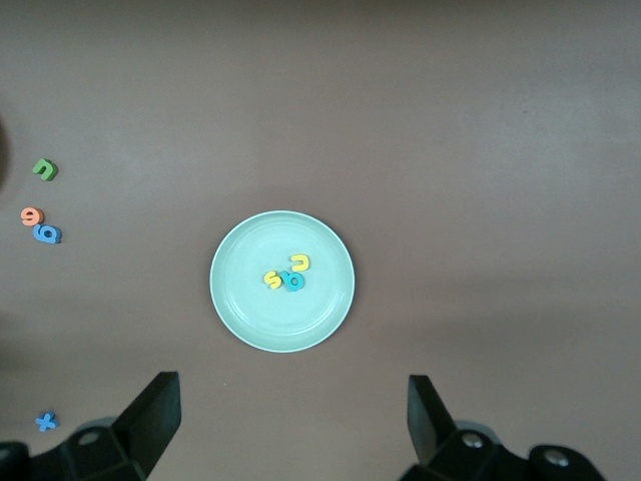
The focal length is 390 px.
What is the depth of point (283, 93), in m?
0.53
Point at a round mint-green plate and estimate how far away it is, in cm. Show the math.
Position in the image: (281, 320)
Edges: (210, 281), (354, 281)
Span in pixels = 354 - 210 = 144 px
Real span: about 19.8 cm
Distance = focal length * real span / span in pixels = 390 * 19.8 / 144 = 53.6 cm
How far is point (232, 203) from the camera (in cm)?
54.9
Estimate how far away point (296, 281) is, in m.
0.55
